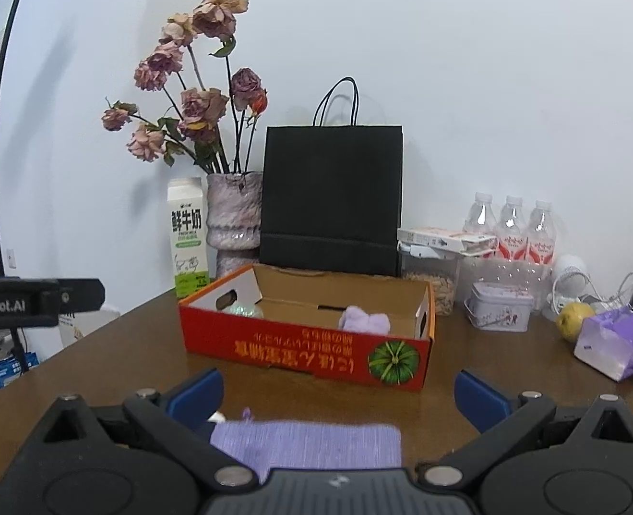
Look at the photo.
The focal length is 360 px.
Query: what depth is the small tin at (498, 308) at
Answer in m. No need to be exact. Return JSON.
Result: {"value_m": 0.53}
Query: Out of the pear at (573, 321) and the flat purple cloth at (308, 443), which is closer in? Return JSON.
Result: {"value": "flat purple cloth"}
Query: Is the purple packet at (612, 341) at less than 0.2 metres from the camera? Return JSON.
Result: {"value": false}
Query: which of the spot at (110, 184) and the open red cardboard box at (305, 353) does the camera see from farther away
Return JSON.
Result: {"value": "spot at (110, 184)"}
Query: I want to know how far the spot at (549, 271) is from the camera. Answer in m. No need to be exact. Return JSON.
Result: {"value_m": 0.58}
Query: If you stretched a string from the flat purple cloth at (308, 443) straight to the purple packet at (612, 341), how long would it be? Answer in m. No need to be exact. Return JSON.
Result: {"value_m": 0.45}
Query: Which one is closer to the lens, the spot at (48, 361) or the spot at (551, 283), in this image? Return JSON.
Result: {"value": "spot at (48, 361)"}
